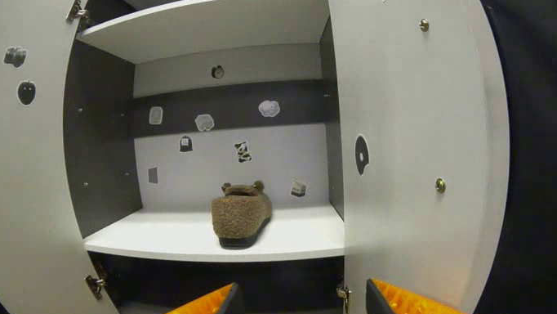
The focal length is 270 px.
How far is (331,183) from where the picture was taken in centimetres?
60.8

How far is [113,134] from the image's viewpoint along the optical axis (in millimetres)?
543

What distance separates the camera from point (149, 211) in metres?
0.616

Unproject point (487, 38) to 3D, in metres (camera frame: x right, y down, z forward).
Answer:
(0.087, -0.059, 0.073)

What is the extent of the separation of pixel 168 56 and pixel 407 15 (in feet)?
2.126

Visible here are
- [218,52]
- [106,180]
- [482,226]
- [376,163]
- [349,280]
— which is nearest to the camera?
[482,226]

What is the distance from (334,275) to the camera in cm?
57.6

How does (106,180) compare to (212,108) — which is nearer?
(106,180)

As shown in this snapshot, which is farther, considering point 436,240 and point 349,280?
point 349,280

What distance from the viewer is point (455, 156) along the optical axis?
0.104 meters

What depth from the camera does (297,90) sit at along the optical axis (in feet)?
2.063

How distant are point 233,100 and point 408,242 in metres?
0.569

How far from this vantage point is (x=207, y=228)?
1.612 feet

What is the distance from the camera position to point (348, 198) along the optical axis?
32.6 cm

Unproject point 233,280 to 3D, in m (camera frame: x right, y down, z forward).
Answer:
(-0.119, 0.348, 0.577)

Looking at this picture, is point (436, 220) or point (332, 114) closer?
point (436, 220)

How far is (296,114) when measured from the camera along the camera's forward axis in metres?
0.635

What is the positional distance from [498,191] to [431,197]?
4.9cm

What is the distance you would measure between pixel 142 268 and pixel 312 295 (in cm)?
45.3

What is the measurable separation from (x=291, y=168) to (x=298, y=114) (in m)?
0.151

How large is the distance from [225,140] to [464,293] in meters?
0.612

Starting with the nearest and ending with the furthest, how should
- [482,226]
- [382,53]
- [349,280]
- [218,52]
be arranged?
[482,226], [382,53], [349,280], [218,52]

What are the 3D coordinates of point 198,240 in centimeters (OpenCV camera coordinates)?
(-14.4, 16.7, 42.7)
